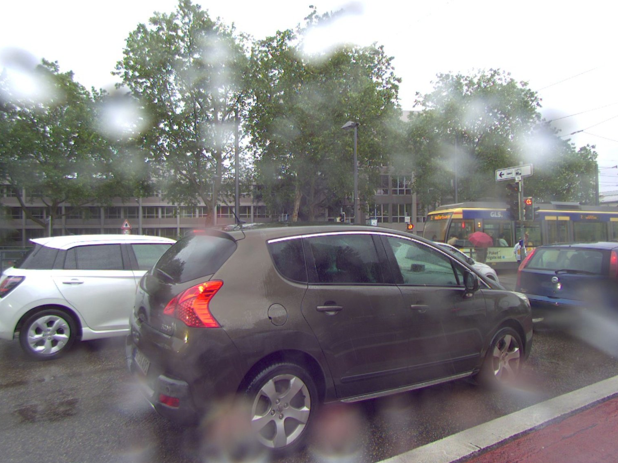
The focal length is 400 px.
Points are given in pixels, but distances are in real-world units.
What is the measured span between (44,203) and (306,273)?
66.2 m

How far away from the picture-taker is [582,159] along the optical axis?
70846 mm

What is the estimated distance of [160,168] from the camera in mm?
37936

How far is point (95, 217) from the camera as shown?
2262 inches

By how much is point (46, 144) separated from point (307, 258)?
49587mm

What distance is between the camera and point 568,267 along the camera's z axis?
6.36 meters

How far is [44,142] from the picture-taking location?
42.4 meters

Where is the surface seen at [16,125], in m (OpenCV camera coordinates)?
(-30.53, -10.66, 40.19)

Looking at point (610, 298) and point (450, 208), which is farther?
point (450, 208)

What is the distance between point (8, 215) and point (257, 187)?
34.3 m

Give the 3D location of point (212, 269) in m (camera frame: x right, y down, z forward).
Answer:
(-0.63, 0.24, 2.60)

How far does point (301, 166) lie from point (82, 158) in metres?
26.1

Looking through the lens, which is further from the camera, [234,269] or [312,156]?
[312,156]

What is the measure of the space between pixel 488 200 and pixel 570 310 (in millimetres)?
14370

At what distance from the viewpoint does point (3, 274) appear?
15.0ft

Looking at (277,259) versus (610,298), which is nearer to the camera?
(277,259)

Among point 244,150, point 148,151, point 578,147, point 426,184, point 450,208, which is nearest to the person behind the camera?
point 450,208

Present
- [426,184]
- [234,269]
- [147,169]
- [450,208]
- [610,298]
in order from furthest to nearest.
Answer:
[426,184], [147,169], [450,208], [610,298], [234,269]

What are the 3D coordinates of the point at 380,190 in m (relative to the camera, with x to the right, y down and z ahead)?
(10.48, -5.80, 60.79)

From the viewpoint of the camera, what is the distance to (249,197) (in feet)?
183

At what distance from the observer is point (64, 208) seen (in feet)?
188

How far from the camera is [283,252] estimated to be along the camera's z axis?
2872 millimetres

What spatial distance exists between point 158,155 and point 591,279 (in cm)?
3532
